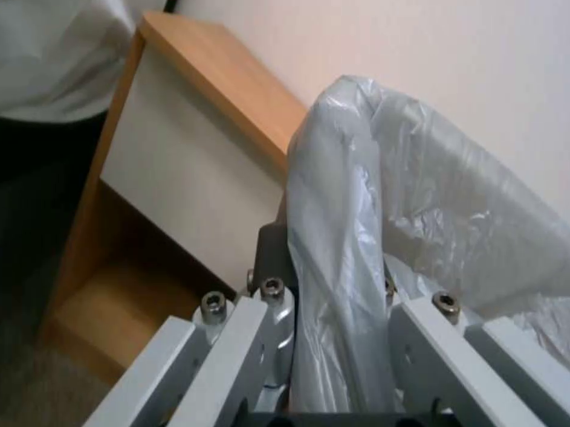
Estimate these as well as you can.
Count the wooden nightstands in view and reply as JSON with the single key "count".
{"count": 1}
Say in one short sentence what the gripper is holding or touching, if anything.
The gripper is holding a translucent, greyish-white plastic bag.
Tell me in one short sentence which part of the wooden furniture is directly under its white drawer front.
An open shelf compartment is under the white drawer front.
Compute the depth of the bag located at (x=367, y=238) in camera coordinates. [cm] Reply in plain English.
The bag located at (x=367, y=238) appears at a camera distance of 10.0 cm.
